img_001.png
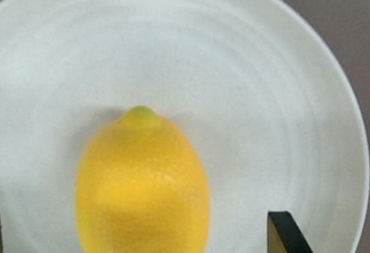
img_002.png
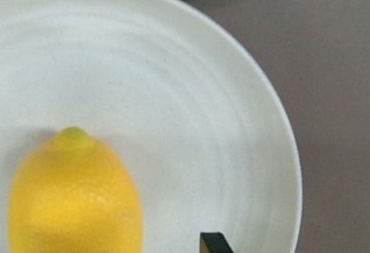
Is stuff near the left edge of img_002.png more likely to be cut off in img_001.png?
no
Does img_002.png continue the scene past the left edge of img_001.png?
no
